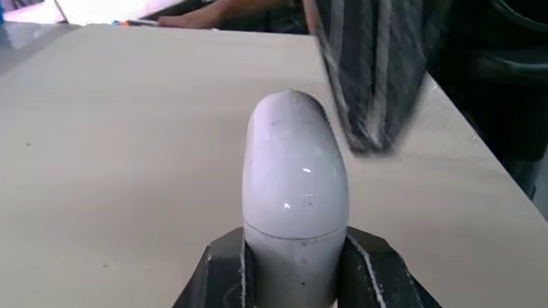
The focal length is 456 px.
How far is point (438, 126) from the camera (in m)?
0.328
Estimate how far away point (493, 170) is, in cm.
27.6
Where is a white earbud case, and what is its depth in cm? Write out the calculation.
Position in the image: (291, 197)
Edge pixels: (242, 209), (348, 209)
Size in the image = 348 − 242 = 106 px
Real size ≈ 1.9 cm
Depth = focal length × real size ÷ size in the image = 456 × 1.9 ÷ 106 = 8.2 cm
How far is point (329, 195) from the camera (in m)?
0.078
